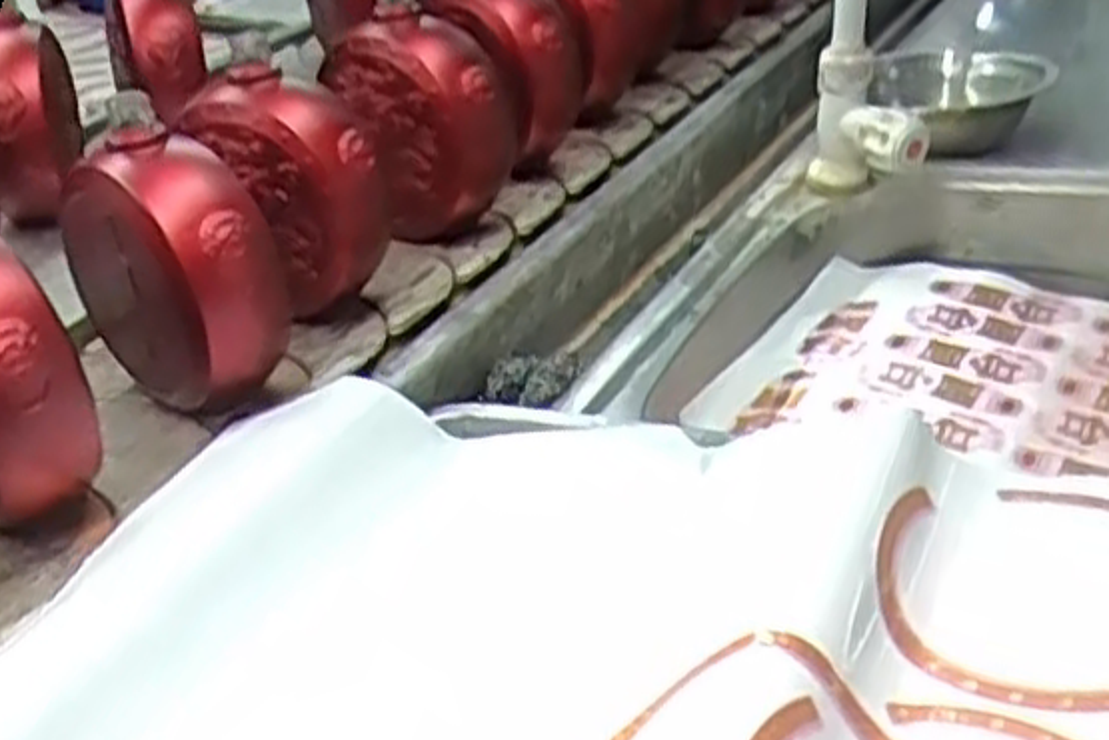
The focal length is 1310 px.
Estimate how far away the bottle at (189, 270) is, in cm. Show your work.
Edge pixels: (110, 132), (249, 391)
Physical span ≈ 15.3 cm
Span in pixels = √((249 − 110)² + (391 − 132)²) = 294 px
Distance = focal length × physical span ÷ span in pixels = 1310 × 15.3 ÷ 294 = 68.2 cm
